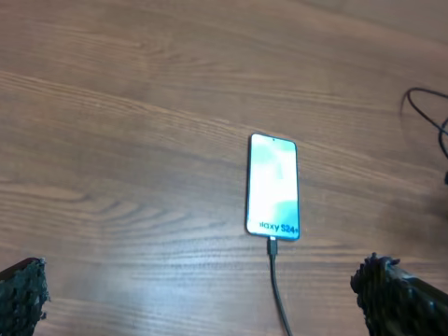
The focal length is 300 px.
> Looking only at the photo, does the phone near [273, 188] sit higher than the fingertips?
Yes.
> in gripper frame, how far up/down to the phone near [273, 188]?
Down 14.3 cm.
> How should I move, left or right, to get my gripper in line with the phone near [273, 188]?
Right.
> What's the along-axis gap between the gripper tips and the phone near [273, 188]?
Around 30.6 cm.
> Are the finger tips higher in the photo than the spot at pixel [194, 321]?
Yes.
